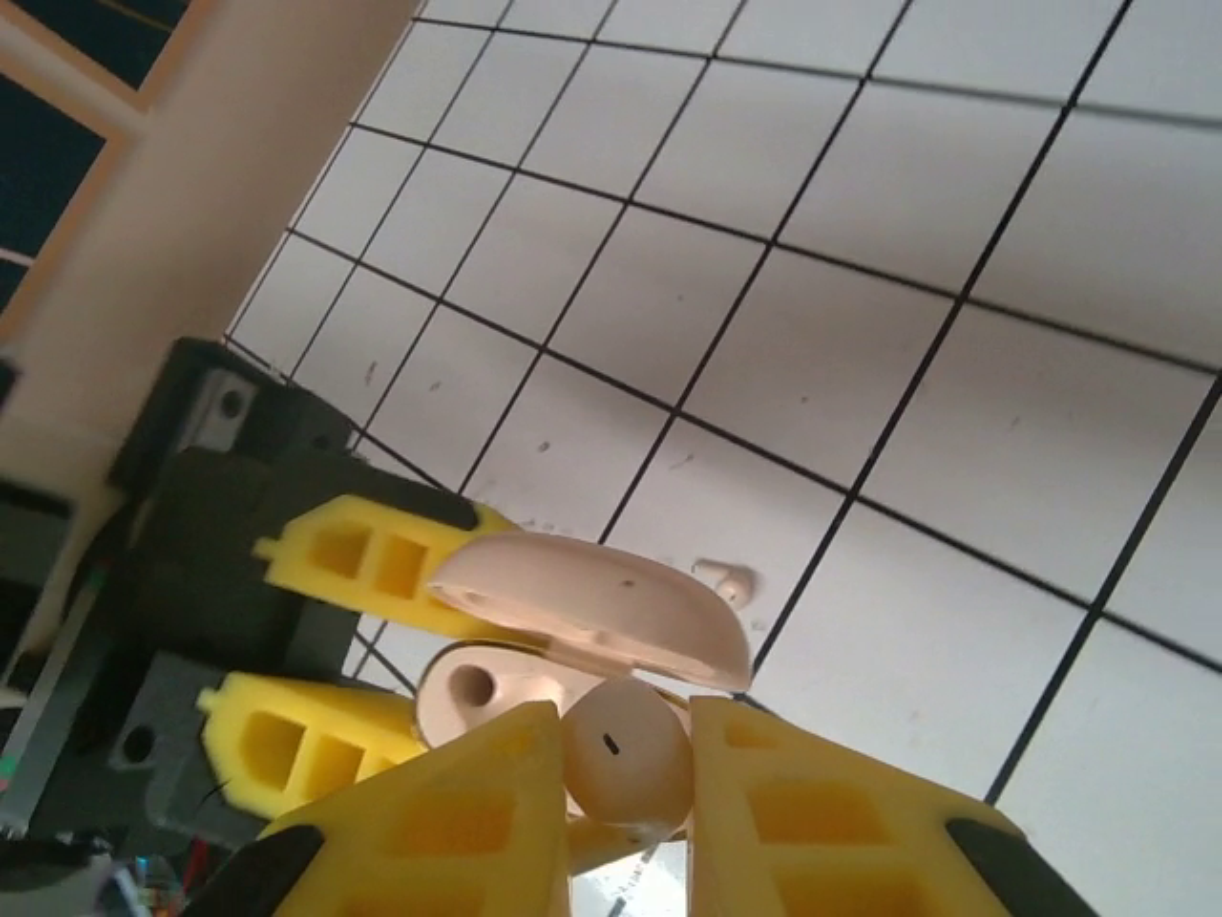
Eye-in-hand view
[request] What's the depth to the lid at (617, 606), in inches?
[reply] 4.3 in
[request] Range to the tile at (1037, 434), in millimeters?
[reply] 302 mm
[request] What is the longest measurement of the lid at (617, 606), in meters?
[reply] 0.049 m
